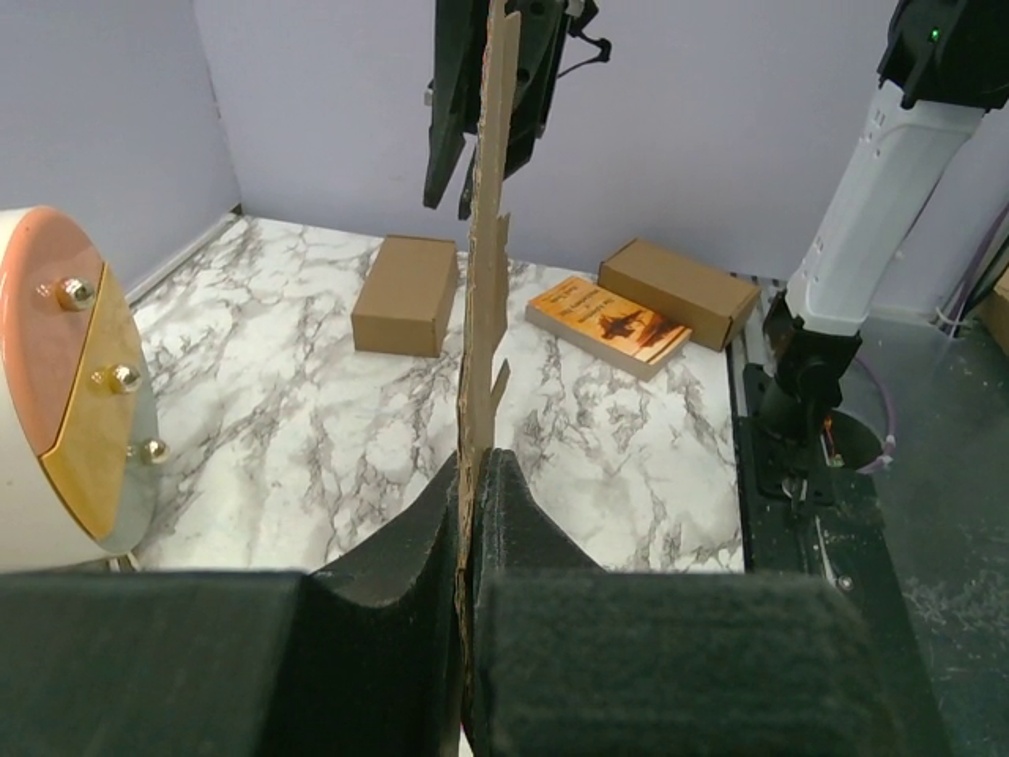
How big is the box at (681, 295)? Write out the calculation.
True size ≈ 18.7 cm
Endpoints: (603, 264), (745, 321)
Apparent size = √((745 - 603)² + (321 - 264)²) = 153 px
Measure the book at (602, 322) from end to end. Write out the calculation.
True size ≈ 18.0 cm
Endpoints: (544, 292), (670, 357)
Apparent size = √((670 - 544)² + (357 - 292)²) = 142 px
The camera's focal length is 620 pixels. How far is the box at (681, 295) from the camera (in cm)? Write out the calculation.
Distance = focal length · true size / apparent size = 620 · 18.7 / 153 = 75.8 cm
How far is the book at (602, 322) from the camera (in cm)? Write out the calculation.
Distance = focal length · true size / apparent size = 620 · 18.0 / 142 = 78.6 cm
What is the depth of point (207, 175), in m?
0.876
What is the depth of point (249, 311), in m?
0.747
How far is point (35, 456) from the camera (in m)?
0.338
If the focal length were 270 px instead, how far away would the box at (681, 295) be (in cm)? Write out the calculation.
Distance = focal length · true size / apparent size = 270 · 18.7 / 153 = 33.0 cm
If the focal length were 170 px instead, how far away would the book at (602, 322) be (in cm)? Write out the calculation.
Distance = focal length · true size / apparent size = 170 · 18.0 / 142 = 21.5 cm
